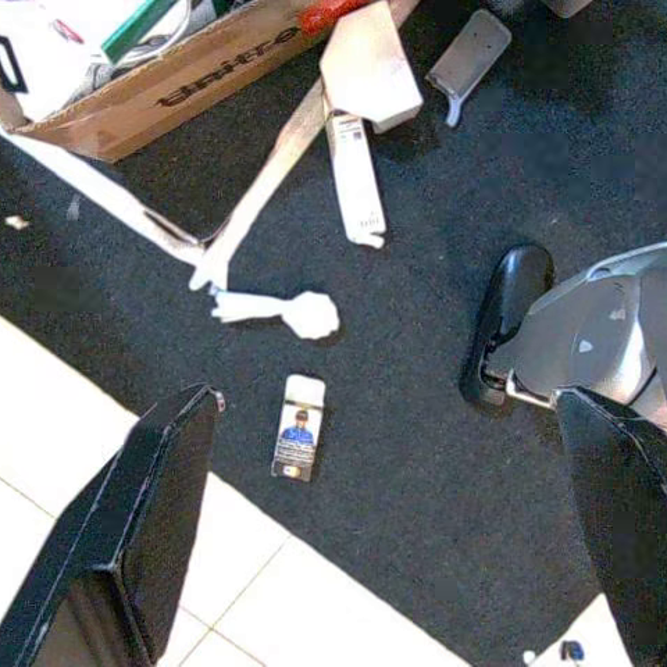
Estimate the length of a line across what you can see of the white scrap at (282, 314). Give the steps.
Physical size: about 14.5 cm
Edge pixels: (211, 312), (337, 316)
Apparent size = sqrt((337 - 211)^2 + (316 - 312)^2) = 126 px
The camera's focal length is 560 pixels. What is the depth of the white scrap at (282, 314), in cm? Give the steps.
Depth = focal length * physical size / apparent size = 560 * 14.5 / 126 = 64.4 cm
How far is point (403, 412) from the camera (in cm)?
66.6
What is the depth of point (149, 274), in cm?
64.4
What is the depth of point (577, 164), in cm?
62.2
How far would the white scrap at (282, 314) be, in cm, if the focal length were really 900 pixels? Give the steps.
Depth = focal length * physical size / apparent size = 900 * 14.5 / 126 = 103.6 cm
